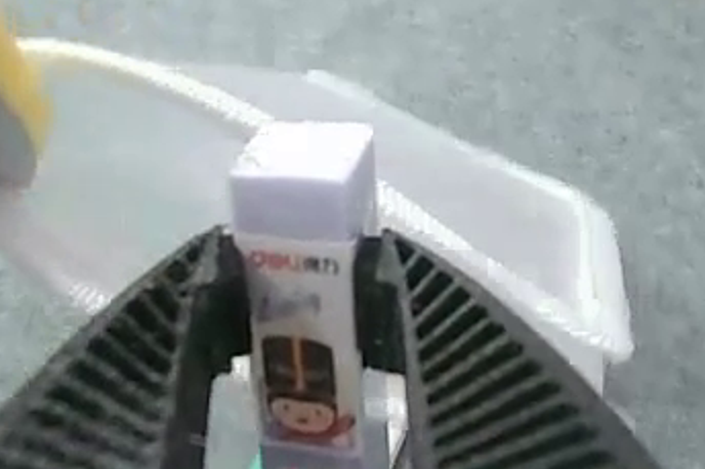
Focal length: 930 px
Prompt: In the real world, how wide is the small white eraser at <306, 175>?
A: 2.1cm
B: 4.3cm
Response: A

